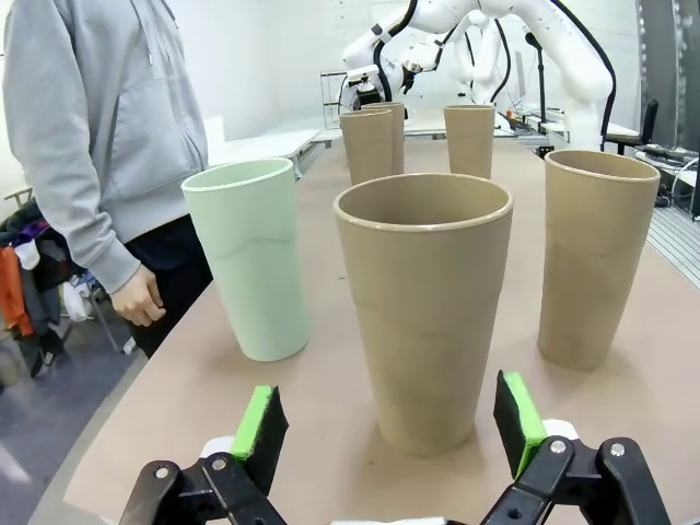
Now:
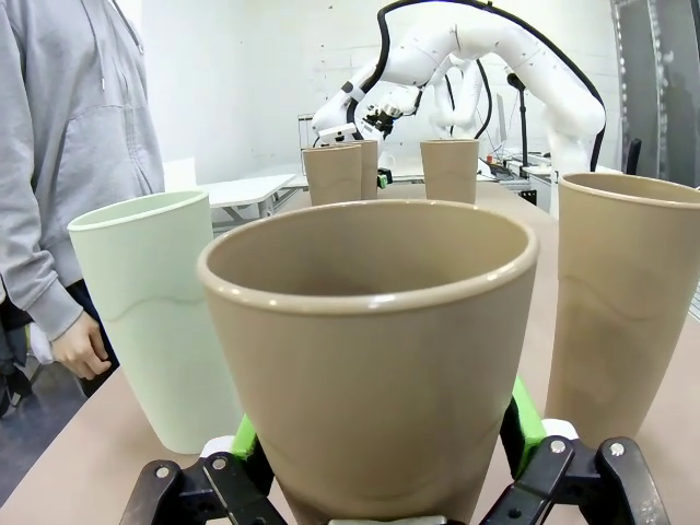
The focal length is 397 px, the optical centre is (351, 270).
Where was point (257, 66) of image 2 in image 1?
[275, 23]
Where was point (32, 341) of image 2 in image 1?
[65, 300]
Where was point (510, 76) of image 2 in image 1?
[528, 35]
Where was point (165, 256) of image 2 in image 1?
[263, 211]
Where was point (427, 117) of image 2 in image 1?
[447, 72]
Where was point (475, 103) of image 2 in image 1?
[494, 60]
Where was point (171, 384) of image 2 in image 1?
[259, 309]
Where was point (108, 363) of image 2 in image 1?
[164, 310]
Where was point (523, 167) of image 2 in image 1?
[541, 123]
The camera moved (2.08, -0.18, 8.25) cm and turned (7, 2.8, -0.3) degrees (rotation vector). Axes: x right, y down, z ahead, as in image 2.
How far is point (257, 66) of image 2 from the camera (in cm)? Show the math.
Same point in image 1: (275, 23)
Lens distortion: too large to triangulate
Depth ≈ 335.8 cm
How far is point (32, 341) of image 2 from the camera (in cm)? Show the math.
Same point in image 1: (65, 300)
Lens distortion: too large to triangulate
Depth ≈ 146.5 cm
